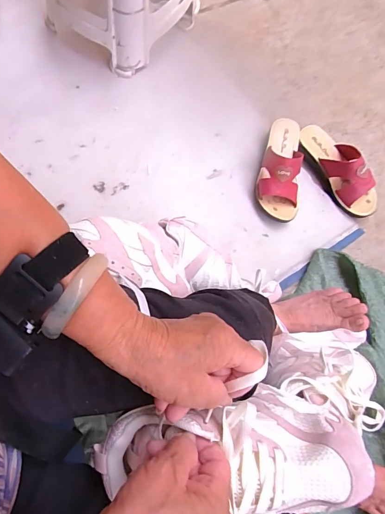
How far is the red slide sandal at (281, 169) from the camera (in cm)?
73.9
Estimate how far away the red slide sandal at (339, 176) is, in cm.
73.4
